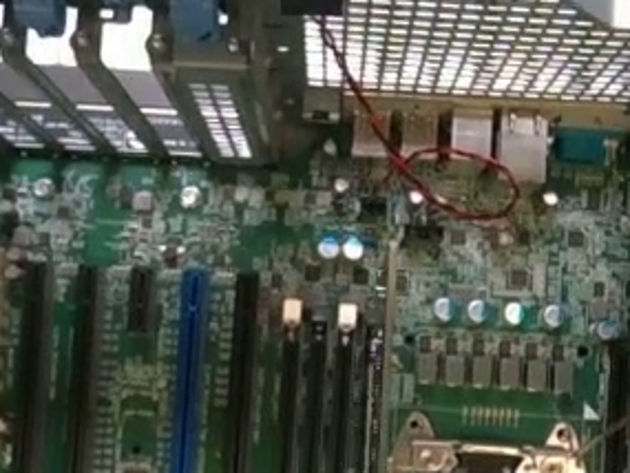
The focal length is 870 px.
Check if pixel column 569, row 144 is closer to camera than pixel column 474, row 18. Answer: No
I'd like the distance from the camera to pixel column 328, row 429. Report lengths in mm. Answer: 328
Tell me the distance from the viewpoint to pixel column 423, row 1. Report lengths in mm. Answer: 210
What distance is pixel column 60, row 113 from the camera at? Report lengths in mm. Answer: 297
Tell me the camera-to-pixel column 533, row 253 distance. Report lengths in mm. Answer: 341
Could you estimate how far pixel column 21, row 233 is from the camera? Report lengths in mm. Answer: 343
